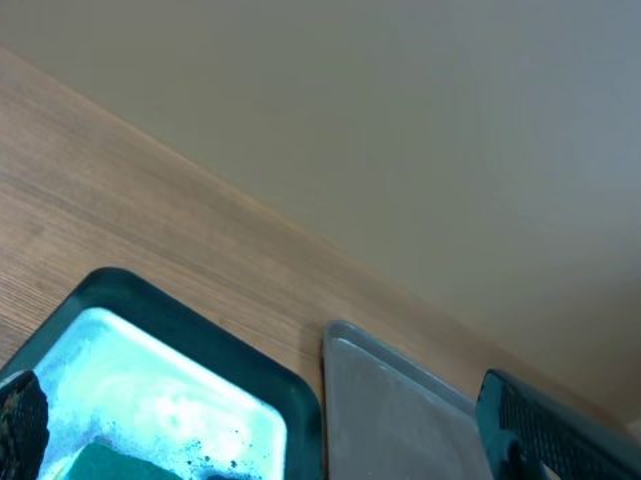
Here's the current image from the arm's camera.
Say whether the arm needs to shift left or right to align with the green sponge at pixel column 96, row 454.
Left.
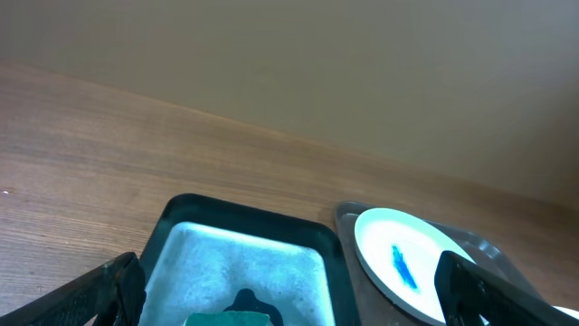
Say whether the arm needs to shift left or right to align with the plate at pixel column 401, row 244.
Right.
